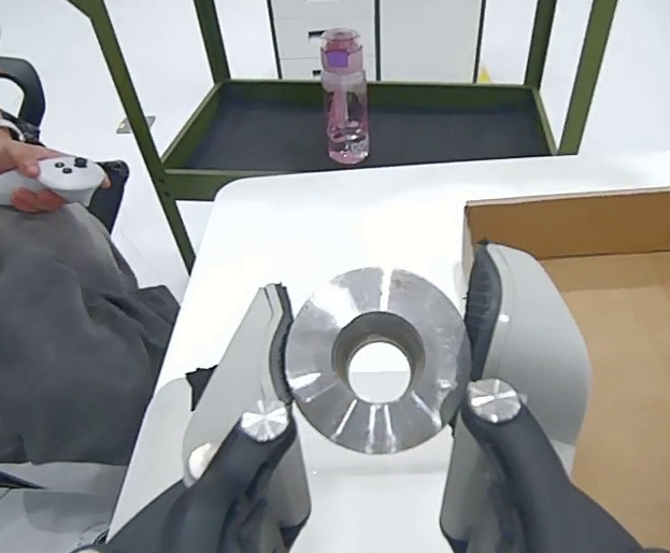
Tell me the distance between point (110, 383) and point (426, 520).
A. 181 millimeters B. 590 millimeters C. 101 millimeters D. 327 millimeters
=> D
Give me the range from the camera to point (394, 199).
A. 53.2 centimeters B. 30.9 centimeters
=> A
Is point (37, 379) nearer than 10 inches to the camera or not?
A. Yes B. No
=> B
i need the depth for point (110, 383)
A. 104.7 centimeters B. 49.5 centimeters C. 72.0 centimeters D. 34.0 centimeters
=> B
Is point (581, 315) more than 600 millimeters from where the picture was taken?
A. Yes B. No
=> B
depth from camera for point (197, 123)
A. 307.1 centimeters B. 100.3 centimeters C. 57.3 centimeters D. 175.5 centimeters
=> B
